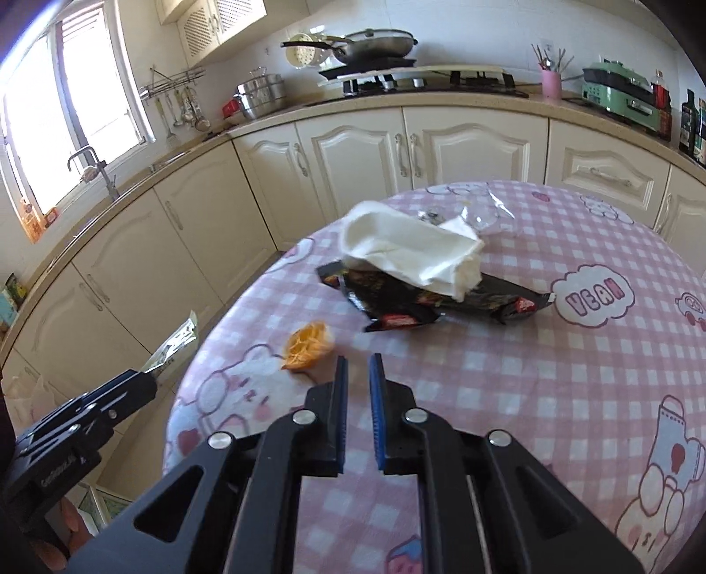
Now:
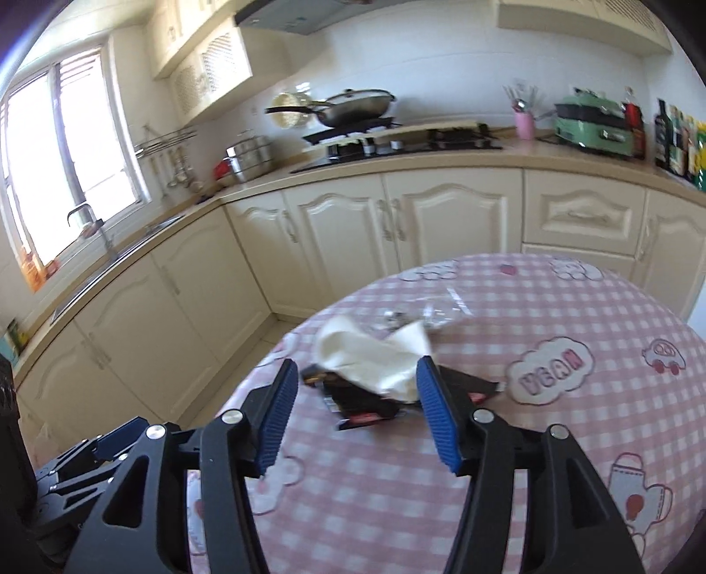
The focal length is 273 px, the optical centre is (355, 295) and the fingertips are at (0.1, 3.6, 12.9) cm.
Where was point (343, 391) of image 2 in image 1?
[367, 292]
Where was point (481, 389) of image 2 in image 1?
[531, 298]
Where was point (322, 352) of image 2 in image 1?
[347, 240]
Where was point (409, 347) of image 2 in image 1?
[460, 229]
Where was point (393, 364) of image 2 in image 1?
[438, 251]
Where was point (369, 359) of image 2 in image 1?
[408, 246]
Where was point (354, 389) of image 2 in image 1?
[382, 289]
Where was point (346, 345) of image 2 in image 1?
[379, 228]
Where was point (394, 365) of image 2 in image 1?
[440, 252]
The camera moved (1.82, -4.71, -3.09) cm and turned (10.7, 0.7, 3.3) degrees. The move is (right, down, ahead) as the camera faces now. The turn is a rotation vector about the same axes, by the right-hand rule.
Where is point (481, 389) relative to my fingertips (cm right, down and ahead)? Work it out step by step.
In image 1: (531, 298)
Lens distortion: too large to triangulate
Depth ≈ 18.1 cm
Right of the camera ≈ 9.5 cm
Down from the camera ≈ 7.0 cm
From the fingertips = (right, down, depth) - fingertips = (9.5, 7.0, 18.1) - (0.1, 3.6, 12.9) = (9.4, 3.4, 5.2) cm
Between the fingers? no
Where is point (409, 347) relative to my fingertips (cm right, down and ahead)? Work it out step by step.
In image 1: (460, 229)
Lens distortion: small
Corrected for the turn = (460, 229) rotated by (-10.7, -0.7, -3.3) degrees = (451, 276)
Disparity in y = 276 - 347 = -71 px
Pixels from centre = 276 - 295 = -19 px
Depth = (focal length × move down - pixels from centre × move ahead) / disparity = (273 × (-4.71) - (-19) × (-3.09)) / (-71) = (-1285.83 - 58.71) / (-71) = -1344.54 / (-71) = 18.9 cm
Right of the camera = (x - centre x) × depth / focal length = (409 - 355) × 18.9 / 273 = 3.7 cm
Down from the camera = (y - centre y) × depth / focal length = (347 - 295) × 18.9 / 273 = 3.6 cm
From the fingertips = (right, down, depth) - fingertips = (3.7, 3.6, 18.9) - (0.1, 3.6, 12.9) = (3.6, 0.0, 6.0) cm
Between the fingers? no
